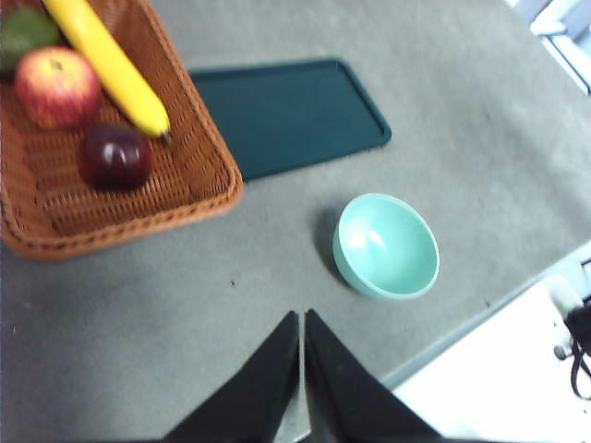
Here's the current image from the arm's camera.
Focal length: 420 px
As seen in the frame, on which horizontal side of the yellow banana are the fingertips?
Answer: right
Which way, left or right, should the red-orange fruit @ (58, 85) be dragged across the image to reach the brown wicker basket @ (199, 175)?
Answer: right
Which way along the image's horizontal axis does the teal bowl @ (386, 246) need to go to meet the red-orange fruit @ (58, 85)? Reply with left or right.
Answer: left
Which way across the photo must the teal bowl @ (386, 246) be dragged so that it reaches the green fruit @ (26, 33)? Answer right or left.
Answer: left
